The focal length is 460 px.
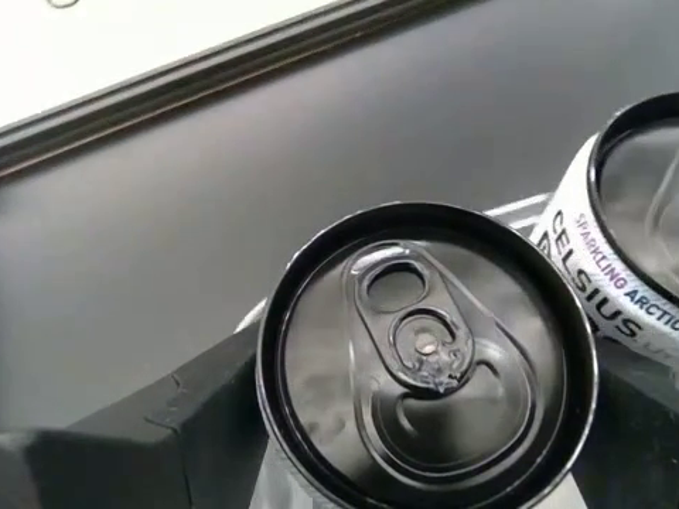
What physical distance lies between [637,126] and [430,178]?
194 millimetres

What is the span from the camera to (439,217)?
0.302 feet

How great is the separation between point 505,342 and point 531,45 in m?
0.337

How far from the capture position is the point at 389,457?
0.075 metres

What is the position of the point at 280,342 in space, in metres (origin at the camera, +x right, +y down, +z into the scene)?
(-0.011, 0.016, 0.085)

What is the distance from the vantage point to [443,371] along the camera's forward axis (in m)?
0.078

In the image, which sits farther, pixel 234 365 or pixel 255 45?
pixel 255 45

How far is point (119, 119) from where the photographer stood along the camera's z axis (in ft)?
1.114

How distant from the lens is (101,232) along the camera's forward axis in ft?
0.972

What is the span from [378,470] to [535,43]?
14.39 inches

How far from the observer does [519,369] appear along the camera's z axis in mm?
79

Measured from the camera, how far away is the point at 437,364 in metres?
0.078

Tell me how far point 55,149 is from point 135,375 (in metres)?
0.188

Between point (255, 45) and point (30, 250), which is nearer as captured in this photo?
point (30, 250)

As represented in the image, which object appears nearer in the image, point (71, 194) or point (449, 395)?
point (449, 395)

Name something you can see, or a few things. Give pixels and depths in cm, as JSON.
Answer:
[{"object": "dark can", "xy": [422, 340], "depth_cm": 8.1}]

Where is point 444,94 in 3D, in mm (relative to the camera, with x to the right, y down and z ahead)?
(76, -116, 328)

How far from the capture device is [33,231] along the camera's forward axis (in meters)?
0.301
